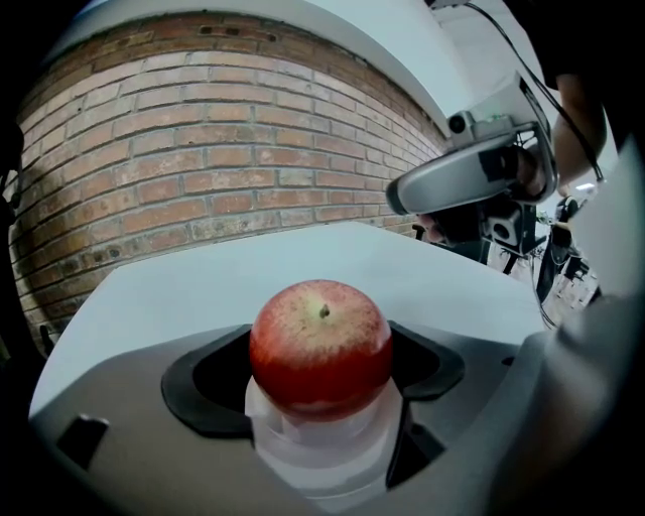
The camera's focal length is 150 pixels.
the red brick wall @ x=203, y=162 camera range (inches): 10
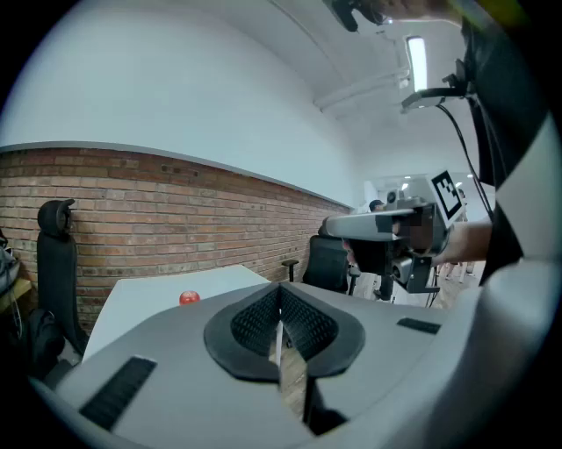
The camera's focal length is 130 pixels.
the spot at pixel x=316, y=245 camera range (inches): 58
